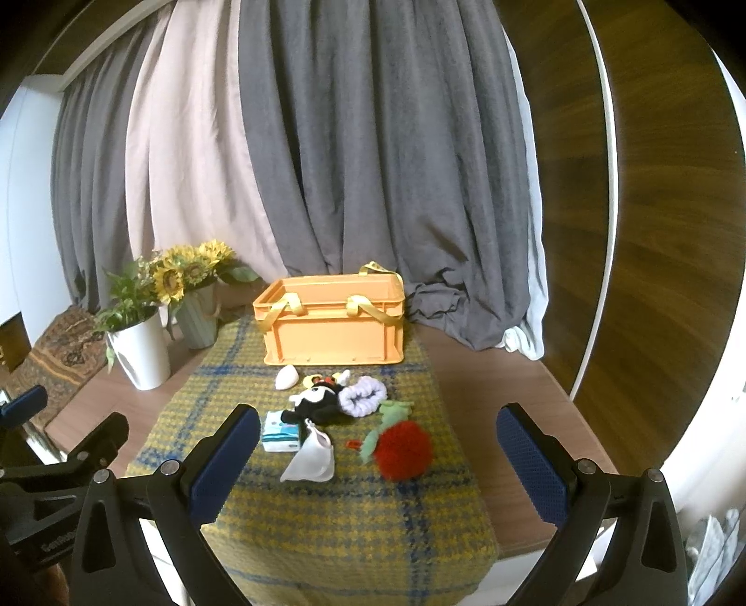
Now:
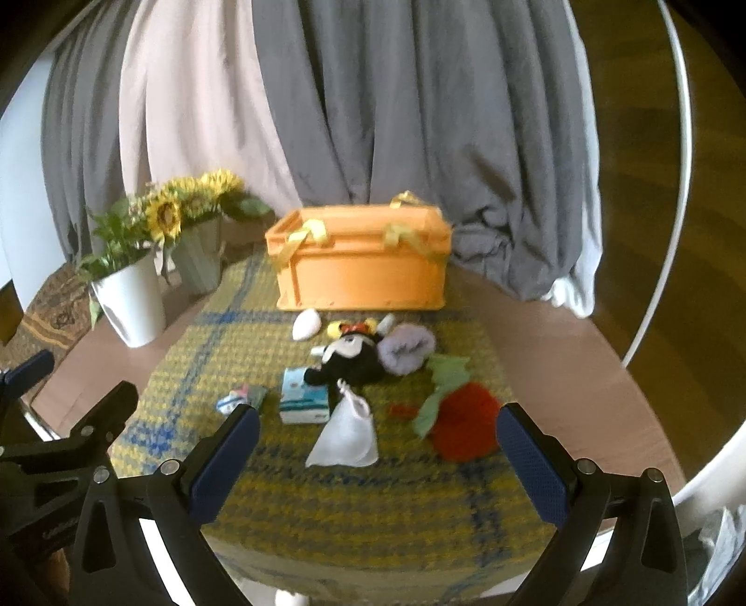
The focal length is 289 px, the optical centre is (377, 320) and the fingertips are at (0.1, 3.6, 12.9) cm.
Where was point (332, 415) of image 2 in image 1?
[302, 446]
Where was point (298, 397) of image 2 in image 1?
[276, 431]
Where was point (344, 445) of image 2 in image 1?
[309, 466]
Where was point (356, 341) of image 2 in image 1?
[320, 390]
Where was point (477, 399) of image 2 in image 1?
[407, 433]
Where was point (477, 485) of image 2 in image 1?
[411, 499]
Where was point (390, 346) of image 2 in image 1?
[348, 394]
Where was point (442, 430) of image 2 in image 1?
[381, 457]
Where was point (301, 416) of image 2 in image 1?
[278, 445]
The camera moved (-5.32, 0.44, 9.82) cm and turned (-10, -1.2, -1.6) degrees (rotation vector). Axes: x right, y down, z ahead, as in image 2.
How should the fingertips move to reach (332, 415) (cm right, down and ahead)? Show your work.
Match in image 1: (302, 446)
Lens distortion: too large to triangulate
Estimated depth ~ 29.2 cm
Right of the camera ~ -4.8 cm
Down from the camera ~ 10.1 cm
From the fingertips = (right, down, depth) - fingertips = (-4.8, 10.1, 29.2) - (0.1, 3.6, 12.9) = (-4.9, 6.5, 16.3) cm
Is that point where the fingertips would close? no
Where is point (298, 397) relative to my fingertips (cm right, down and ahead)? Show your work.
Match in image 1: (276, 431)
Lens distortion: too large to triangulate
Estimated depth ~ 28.8 cm
Right of the camera ~ -8.3 cm
Down from the camera ~ 8.1 cm
From the fingertips = (right, down, depth) - fingertips = (-8.3, 8.1, 28.8) - (0.1, 3.6, 12.9) = (-8.4, 4.5, 15.9) cm
Is that point where the fingertips would close? no
